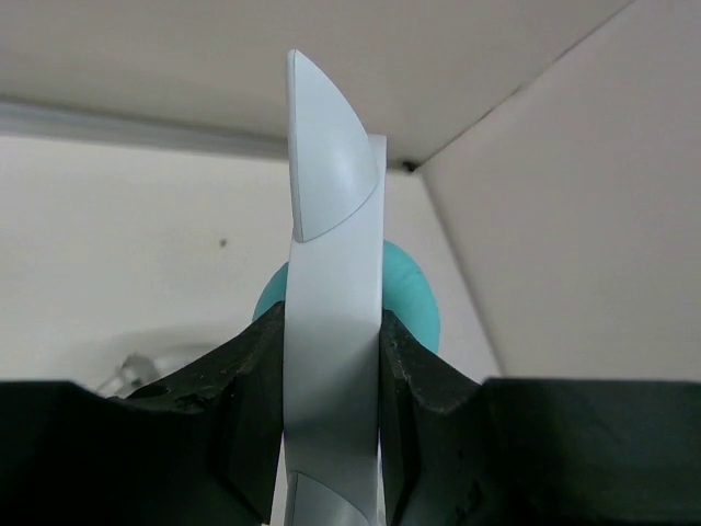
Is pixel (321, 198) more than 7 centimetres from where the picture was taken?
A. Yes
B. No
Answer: A. Yes
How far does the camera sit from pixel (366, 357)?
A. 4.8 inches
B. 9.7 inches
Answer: A. 4.8 inches
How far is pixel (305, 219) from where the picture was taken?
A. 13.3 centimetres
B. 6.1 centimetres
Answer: A. 13.3 centimetres
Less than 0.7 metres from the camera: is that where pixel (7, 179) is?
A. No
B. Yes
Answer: B. Yes
